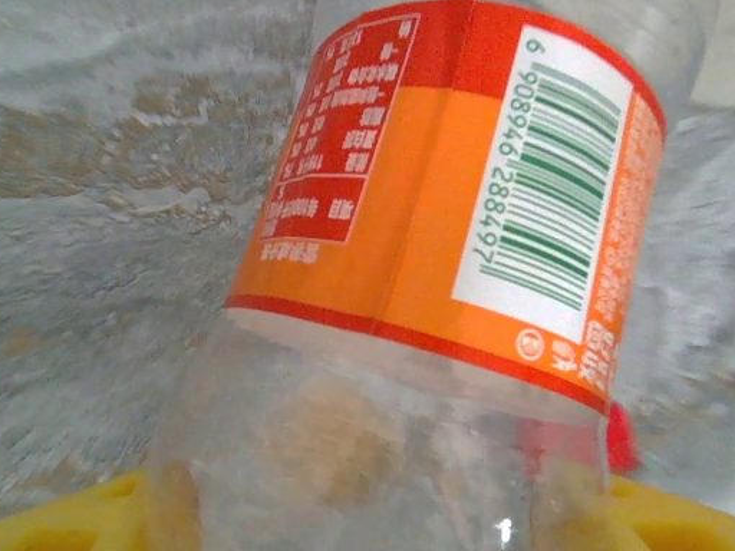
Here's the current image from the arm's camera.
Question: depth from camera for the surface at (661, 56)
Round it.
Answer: 8 centimetres

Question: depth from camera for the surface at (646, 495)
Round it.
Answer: 8 centimetres

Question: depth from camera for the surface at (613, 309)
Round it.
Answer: 7 centimetres

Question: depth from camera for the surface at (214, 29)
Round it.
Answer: 18 centimetres

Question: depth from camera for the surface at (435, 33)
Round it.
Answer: 7 centimetres

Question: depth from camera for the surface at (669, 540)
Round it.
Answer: 7 centimetres

